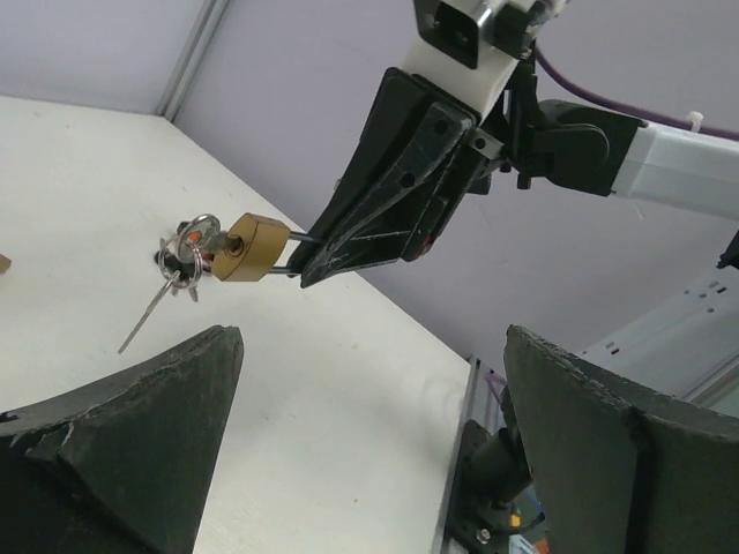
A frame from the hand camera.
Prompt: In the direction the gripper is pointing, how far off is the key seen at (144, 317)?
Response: 14.8 centimetres

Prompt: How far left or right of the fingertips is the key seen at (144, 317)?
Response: left: 20.3 centimetres

